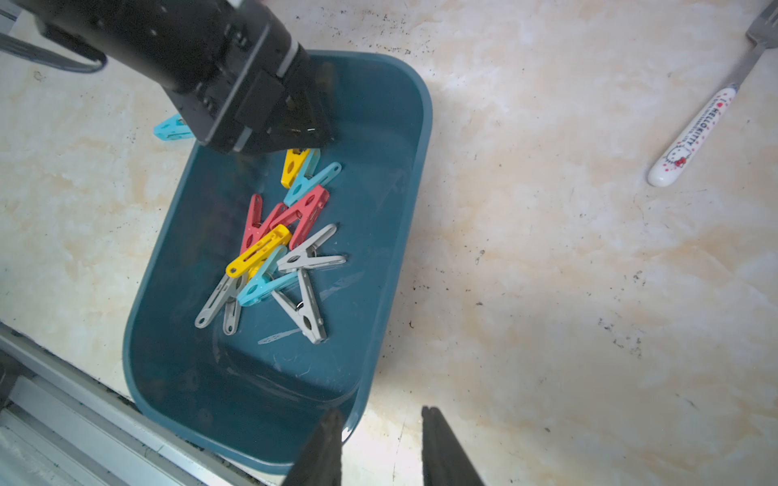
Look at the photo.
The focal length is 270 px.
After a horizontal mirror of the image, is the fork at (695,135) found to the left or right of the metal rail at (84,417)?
left
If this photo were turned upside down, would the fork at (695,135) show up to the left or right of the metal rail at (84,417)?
left
